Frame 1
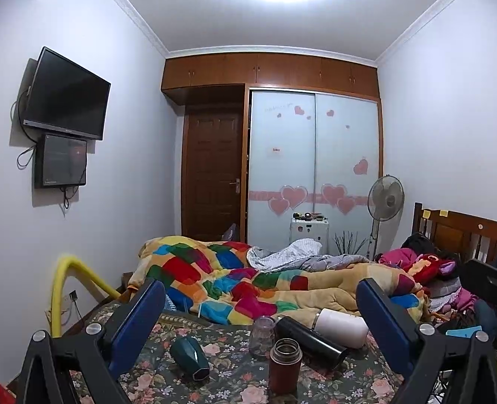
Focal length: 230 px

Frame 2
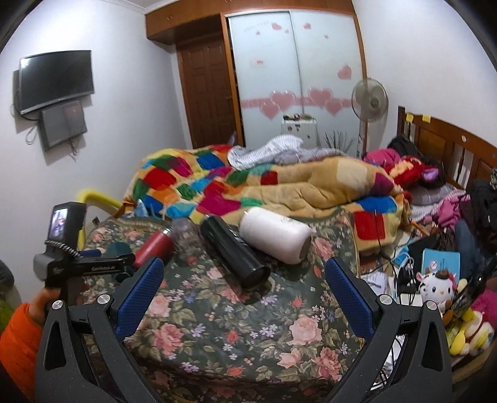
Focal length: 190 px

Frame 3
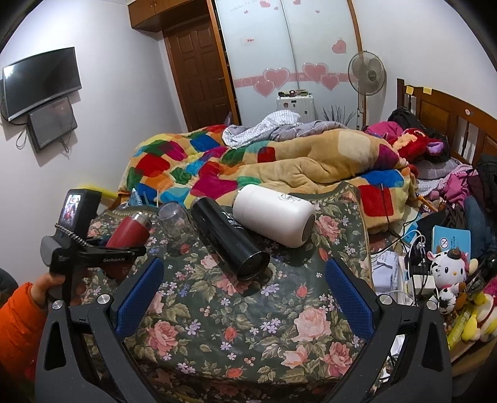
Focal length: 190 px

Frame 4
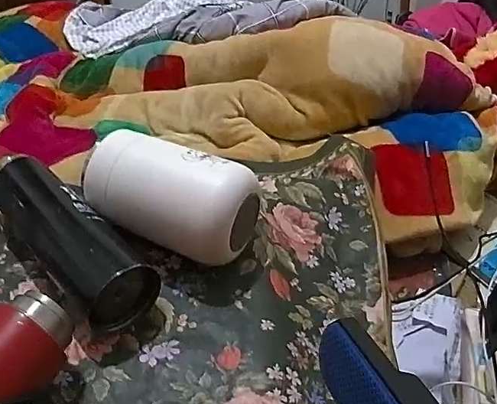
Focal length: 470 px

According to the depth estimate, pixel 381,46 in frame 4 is 70.6 cm from the camera.
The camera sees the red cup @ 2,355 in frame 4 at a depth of 24.0 cm.
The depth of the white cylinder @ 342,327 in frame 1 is 45.7 cm.
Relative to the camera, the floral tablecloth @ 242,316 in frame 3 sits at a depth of 25.6 cm.
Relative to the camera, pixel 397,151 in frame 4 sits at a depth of 64.3 cm.
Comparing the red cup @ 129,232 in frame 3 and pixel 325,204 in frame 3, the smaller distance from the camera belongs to the red cup @ 129,232 in frame 3.
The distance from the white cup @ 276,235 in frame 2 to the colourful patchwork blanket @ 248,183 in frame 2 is 55.2 cm.
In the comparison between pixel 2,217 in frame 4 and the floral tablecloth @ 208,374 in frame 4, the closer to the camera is the floral tablecloth @ 208,374 in frame 4.
